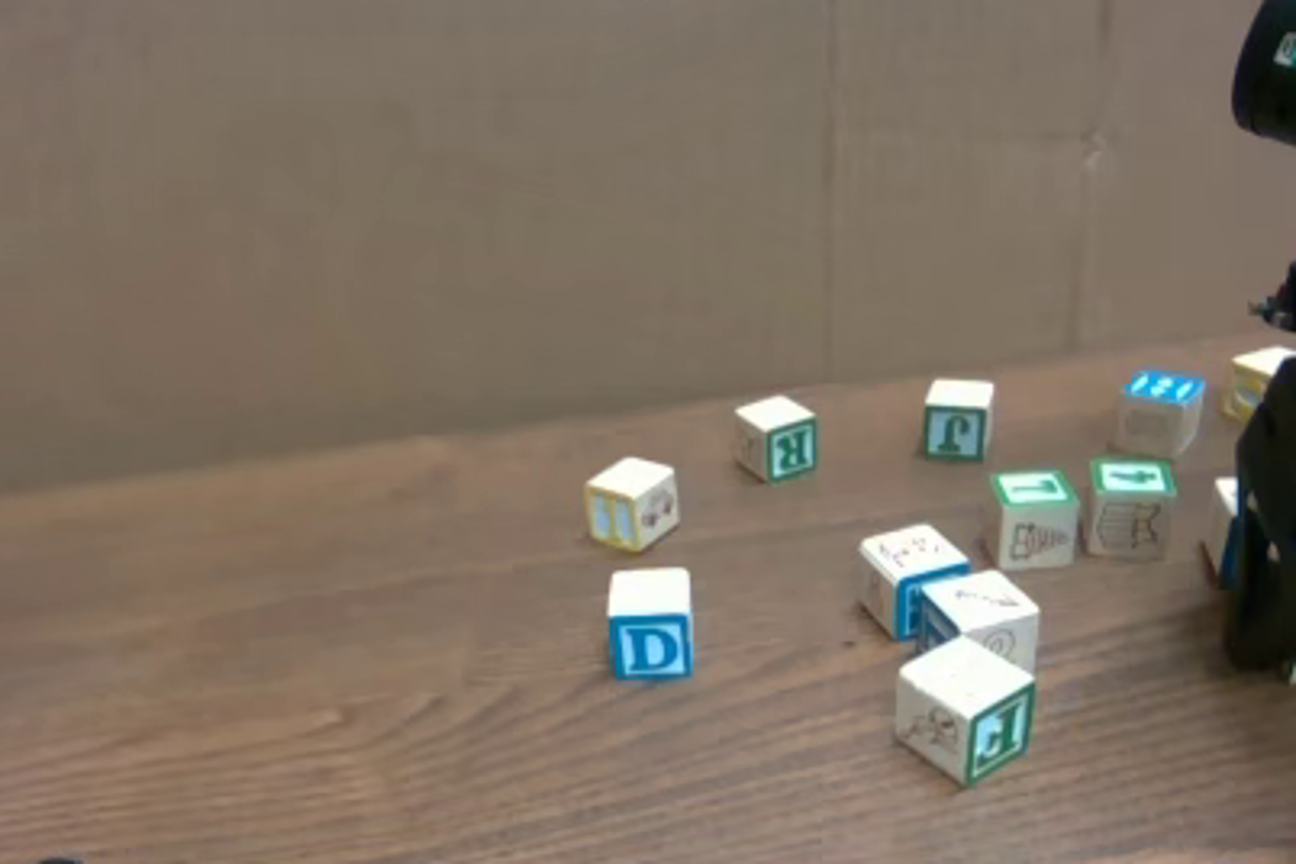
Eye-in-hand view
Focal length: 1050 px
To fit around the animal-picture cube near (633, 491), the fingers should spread 4.1 centimetres.
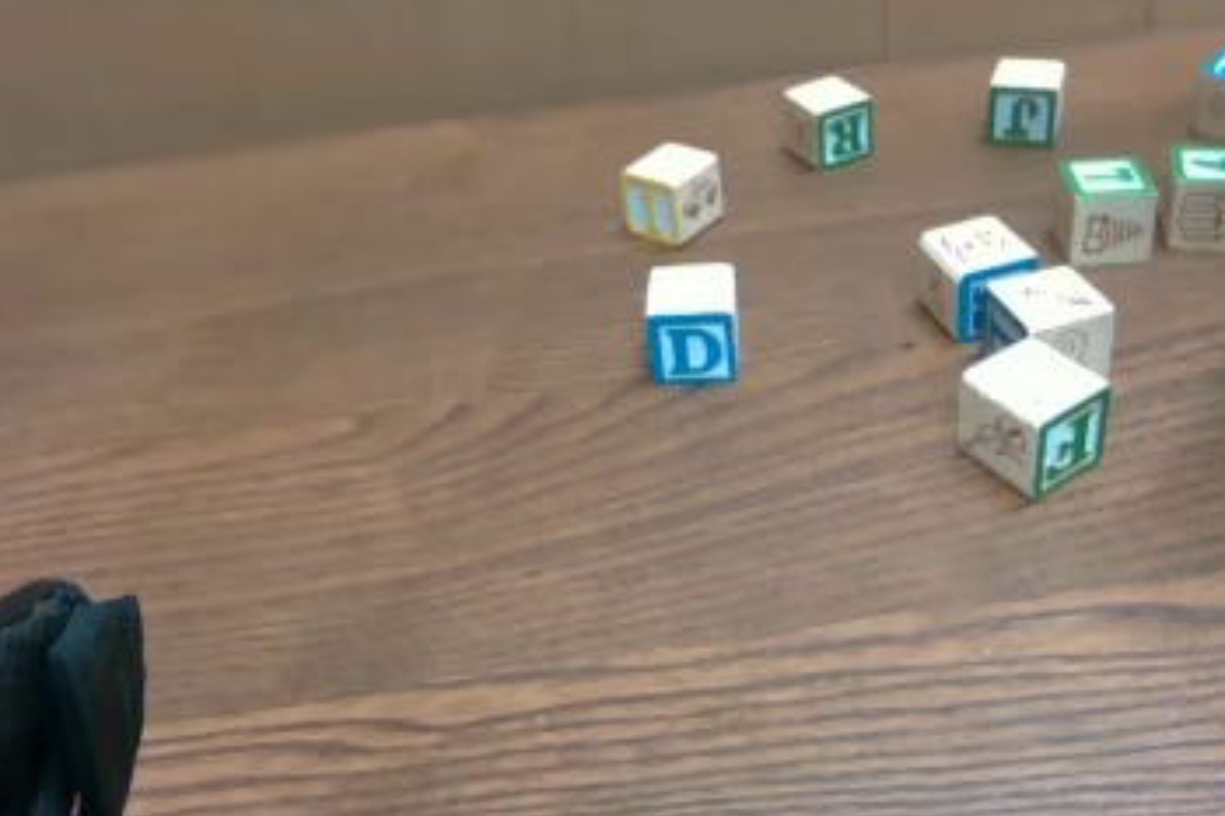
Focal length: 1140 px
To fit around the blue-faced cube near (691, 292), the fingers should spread 2.9 centimetres.
